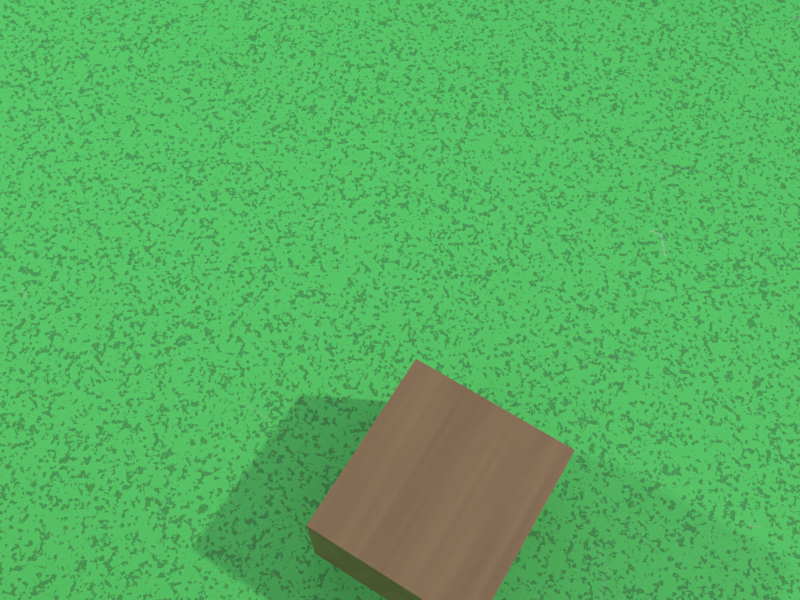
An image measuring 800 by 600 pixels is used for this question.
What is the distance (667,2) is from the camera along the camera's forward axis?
28.5 centimetres

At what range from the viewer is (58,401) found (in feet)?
0.746

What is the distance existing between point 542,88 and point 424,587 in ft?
0.487

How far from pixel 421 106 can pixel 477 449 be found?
111 millimetres

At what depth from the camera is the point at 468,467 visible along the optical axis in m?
0.193

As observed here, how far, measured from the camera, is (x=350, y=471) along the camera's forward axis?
0.193 meters

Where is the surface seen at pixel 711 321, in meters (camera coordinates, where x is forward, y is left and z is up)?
(0.240, -0.078, -0.005)

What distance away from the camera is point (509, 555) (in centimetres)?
18.6

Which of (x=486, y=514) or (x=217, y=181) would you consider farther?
(x=217, y=181)

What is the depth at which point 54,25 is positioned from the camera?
0.906 feet

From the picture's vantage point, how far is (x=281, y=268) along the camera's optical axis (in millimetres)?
244

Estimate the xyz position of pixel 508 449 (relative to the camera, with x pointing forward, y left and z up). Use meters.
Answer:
(0.195, -0.022, -0.030)

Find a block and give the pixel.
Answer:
[437,493]

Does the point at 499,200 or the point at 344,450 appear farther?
the point at 499,200

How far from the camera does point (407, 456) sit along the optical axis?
0.194 m

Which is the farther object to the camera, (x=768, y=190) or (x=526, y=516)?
(x=768, y=190)

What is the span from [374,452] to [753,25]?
179mm
